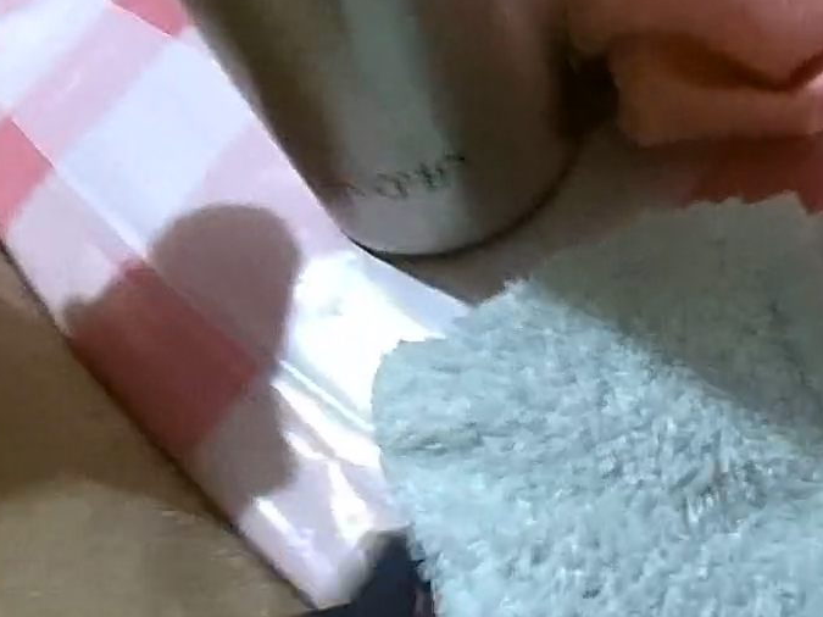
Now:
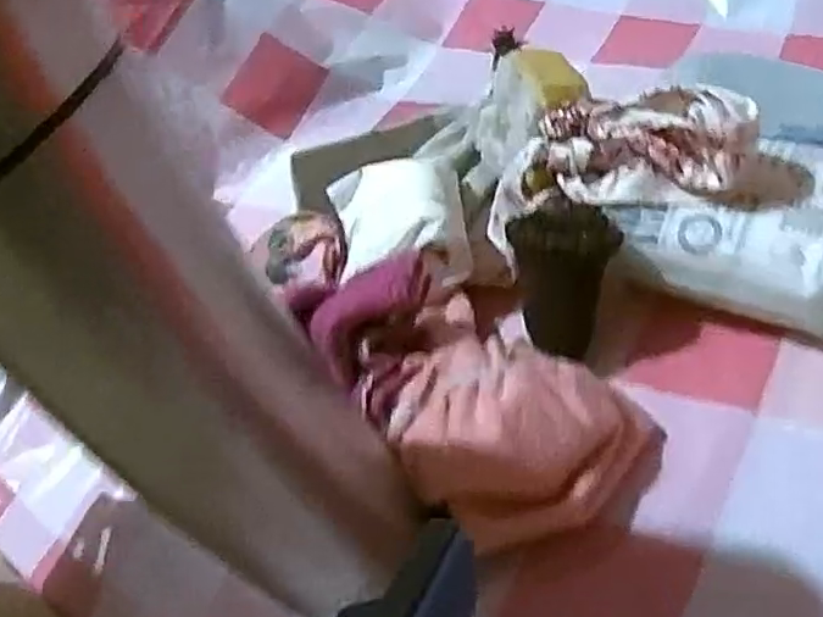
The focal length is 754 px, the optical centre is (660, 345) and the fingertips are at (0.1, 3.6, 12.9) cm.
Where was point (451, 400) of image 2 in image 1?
out of view
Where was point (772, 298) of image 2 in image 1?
out of view
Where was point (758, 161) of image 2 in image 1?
out of view
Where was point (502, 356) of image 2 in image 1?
out of view
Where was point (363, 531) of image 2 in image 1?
[466, 63]
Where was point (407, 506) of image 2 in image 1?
[548, 46]
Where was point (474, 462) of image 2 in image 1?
out of view
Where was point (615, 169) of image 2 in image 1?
out of view
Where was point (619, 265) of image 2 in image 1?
out of view
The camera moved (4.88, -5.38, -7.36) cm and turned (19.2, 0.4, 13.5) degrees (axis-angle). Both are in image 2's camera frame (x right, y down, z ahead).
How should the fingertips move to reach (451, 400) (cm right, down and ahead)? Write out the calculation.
Match in image 1: out of view, so can't triangulate
Depth by eye ≈ 22.9 cm
Right of the camera ≈ -6.5 cm
Down from the camera ≈ 1.7 cm
From the fingertips = (right, down, depth) − fingertips = (-6.5, 1.7, 22.9) − (0.1, 3.6, 12.9) = (-6.6, -1.9, 10.0) cm
Between the fingers? no
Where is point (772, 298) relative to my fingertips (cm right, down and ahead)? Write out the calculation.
Match in image 1: out of view, so can't triangulate
Depth by eye ≈ 26.1 cm
Right of the camera = (x − centre x) × depth ÷ focal length = (772 − 660) × 26.1 ÷ 754 = 3.9 cm
Down from the camera = (y − centre y) × depth ÷ focal length = (298 − 345) × 26.1 ÷ 754 = -1.6 cm
From the fingertips = (right, down, depth) − fingertips = (3.9, -1.6, 26.1) − (0.1, 3.6, 12.9) = (3.8, -5.2, 13.2) cm
Between the fingers? no
